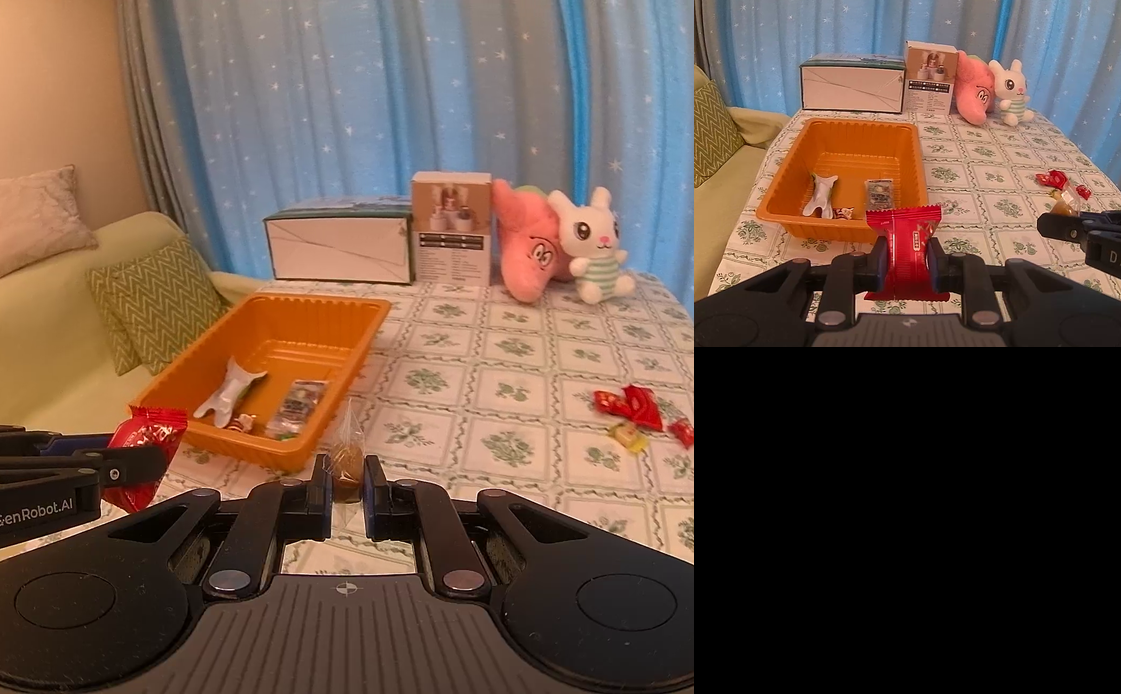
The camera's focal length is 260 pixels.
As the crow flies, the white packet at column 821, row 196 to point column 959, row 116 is 48.6 cm.
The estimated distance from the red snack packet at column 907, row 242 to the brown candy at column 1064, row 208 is 12.3 cm.
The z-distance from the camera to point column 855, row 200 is 41.3 cm.
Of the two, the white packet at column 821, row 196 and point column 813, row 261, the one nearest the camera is point column 813, row 261.
